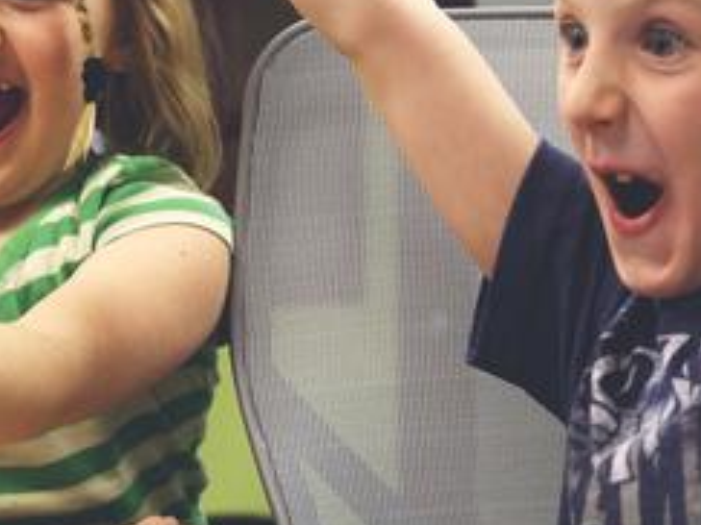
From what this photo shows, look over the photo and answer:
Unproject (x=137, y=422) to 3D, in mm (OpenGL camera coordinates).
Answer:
(-133, -100, -1162)

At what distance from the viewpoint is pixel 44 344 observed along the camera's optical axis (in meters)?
0.99

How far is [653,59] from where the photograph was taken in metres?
0.84

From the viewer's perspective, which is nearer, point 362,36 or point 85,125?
point 362,36

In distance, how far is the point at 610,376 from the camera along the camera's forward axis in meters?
0.94

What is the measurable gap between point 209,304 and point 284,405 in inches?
3.7

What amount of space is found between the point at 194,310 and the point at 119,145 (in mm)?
226

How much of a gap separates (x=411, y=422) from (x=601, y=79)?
403 mm

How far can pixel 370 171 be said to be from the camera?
1207 millimetres

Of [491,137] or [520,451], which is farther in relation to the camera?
[520,451]

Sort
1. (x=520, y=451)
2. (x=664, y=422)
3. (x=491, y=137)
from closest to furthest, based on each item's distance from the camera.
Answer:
(x=664, y=422) → (x=491, y=137) → (x=520, y=451)

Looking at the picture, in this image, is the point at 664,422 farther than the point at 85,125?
No

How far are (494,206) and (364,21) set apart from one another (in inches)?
4.9

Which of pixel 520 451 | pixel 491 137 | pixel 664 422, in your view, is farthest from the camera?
pixel 520 451

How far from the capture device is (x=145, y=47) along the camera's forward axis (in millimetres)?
1270

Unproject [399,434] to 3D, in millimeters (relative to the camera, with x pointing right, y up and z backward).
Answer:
(31, -110, -1196)

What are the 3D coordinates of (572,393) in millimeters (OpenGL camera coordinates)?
(120, -71, -1009)

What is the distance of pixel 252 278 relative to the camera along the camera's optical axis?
1.19m

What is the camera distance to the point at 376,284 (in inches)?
46.8

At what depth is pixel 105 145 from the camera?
1310 mm

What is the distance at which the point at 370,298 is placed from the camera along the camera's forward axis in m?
1.19

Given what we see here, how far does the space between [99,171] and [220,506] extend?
17.6ft

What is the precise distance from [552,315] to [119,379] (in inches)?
9.8
